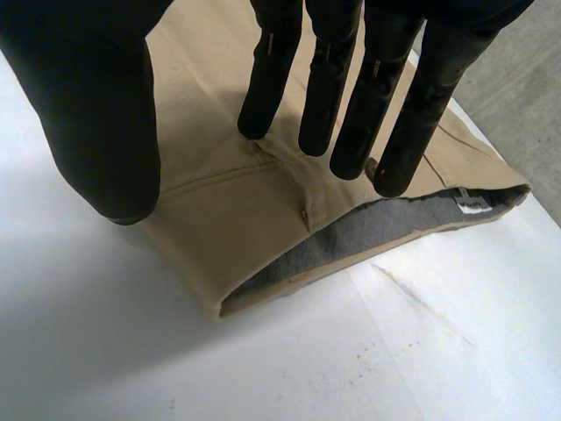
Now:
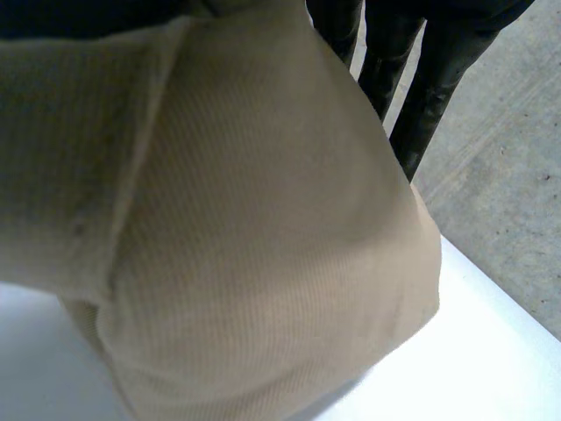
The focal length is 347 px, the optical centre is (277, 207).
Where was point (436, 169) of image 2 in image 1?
[497, 78]
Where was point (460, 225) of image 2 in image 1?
[506, 132]
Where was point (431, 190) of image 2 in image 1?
[487, 98]
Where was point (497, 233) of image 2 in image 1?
[538, 141]
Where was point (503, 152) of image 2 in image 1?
out of view
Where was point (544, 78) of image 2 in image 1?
out of view
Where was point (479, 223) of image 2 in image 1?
[524, 130]
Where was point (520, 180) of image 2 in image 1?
out of view
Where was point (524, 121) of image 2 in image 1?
out of view
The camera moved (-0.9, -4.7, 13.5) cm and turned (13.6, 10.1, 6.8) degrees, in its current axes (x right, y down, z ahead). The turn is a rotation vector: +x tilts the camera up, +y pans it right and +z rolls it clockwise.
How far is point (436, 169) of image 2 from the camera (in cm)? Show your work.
Match in image 1: (497, 78)
Lens distortion: small
With the camera's turn undone = (497, 78) rotated by (-13.6, -10.1, -6.8) degrees = (400, 154)
Shift in x = 400 − 436 = -36 px
Pixels from centre = 400 − 277 = 123 px
Depth = (focal length × move right − pixels from centre × move ahead) ÷ shift = (347 × (-0.9) − 123 × 13.5) ÷ (-36) = (-312.3 − 1660.5) ÷ (-36) = -1972.8 ÷ (-36) = 54.8 cm
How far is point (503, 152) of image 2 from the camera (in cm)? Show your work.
Match in image 1: out of view, so can't triangulate
Estimated depth ≈ 49.9 cm
